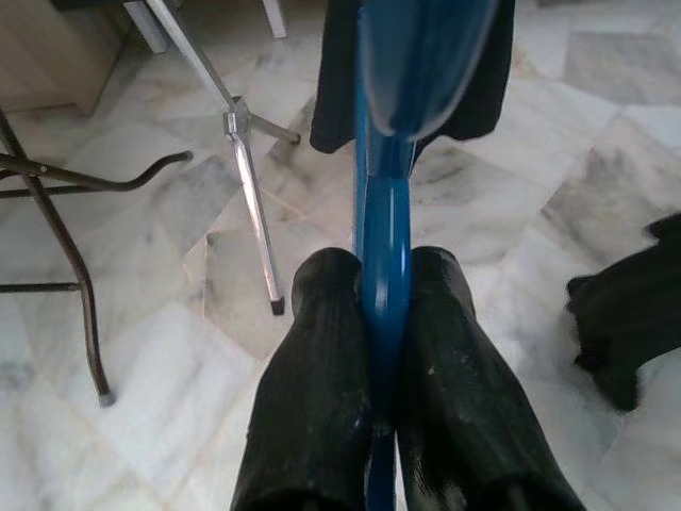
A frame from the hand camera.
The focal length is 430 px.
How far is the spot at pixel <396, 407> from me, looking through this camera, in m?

0.073 m or so.

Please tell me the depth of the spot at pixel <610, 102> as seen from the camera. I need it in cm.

The spot at pixel <610, 102> sits about 93.5 cm away.

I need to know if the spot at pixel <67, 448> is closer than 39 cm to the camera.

No

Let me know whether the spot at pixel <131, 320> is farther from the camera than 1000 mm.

No

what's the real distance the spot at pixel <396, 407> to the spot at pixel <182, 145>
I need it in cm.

Approximately 111.5 cm.

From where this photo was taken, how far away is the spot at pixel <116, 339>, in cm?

Its depth is about 84.8 cm.

